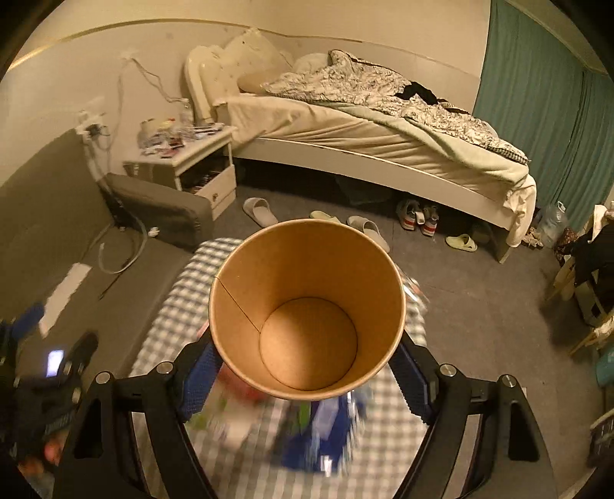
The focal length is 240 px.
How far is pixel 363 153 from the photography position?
1078 mm

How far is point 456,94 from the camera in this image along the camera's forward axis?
1627mm

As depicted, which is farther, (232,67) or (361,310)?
(232,67)

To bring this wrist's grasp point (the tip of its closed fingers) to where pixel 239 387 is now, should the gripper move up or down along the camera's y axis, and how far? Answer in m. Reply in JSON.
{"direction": "down", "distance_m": 0.093}

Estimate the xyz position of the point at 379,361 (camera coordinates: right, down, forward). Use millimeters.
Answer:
(28, 40, 83)

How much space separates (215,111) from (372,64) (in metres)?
1.185

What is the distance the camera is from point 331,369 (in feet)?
0.425

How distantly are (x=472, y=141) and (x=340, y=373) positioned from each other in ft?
4.213

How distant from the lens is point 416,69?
1609 millimetres

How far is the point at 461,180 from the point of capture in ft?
3.218

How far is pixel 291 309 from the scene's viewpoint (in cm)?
15.3

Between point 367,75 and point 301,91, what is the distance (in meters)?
0.617

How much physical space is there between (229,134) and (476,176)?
1292 millimetres

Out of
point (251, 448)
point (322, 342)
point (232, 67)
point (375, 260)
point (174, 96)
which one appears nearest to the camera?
point (375, 260)

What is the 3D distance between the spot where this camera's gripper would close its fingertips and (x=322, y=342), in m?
0.020

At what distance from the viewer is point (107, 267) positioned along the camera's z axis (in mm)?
576

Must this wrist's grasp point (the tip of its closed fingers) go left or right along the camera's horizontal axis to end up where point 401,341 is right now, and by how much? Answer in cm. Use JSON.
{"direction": "right", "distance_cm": 4.0}

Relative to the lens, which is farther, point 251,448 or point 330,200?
point 330,200

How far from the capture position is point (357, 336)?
5.38 inches

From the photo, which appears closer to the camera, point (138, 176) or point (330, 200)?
point (138, 176)

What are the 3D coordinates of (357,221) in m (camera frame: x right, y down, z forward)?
(0.274, -0.194, 1.247)

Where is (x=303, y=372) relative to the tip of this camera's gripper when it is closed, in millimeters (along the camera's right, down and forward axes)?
(-3, 33, 2)

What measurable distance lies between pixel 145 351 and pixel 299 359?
0.260 meters

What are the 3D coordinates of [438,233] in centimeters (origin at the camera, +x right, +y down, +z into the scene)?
(81.8, -14.8, 131.2)

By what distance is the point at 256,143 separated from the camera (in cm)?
117.3

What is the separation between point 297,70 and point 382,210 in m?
1.136

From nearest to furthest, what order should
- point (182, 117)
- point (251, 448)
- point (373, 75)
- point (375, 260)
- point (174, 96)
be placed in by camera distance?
1. point (375, 260)
2. point (251, 448)
3. point (182, 117)
4. point (174, 96)
5. point (373, 75)
